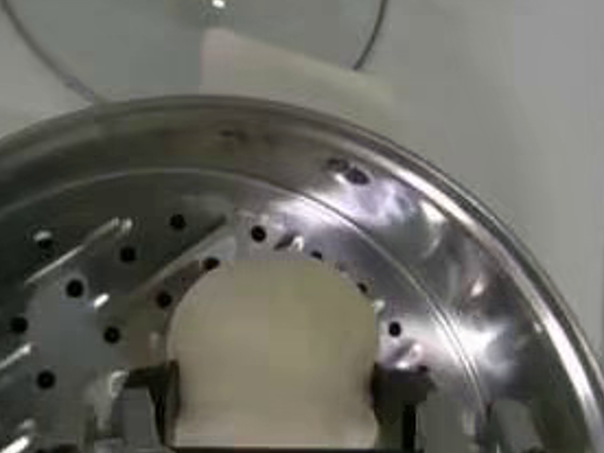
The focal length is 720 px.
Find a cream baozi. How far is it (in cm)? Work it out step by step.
Location: (276, 333)
Edges: (169, 347), (377, 347)
Size in pixels = 377 - 169 = 208 px
Real size ~ 6.6 cm
Depth = focal length * real size / size in pixels = 720 * 6.6 / 208 = 22.8 cm
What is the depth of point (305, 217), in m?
0.298
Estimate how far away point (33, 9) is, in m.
0.448
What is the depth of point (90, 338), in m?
0.283
